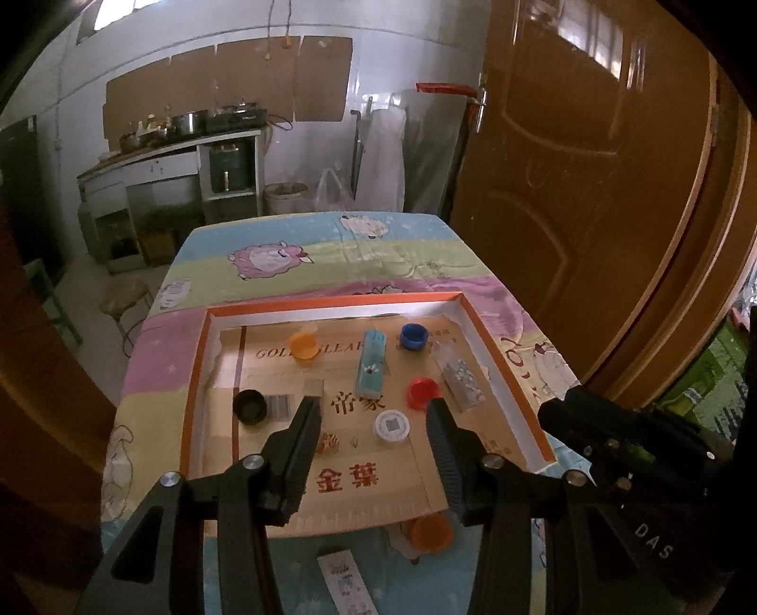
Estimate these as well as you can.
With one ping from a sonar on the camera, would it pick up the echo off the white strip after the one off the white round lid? no
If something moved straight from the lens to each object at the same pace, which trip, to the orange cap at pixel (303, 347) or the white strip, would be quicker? the white strip
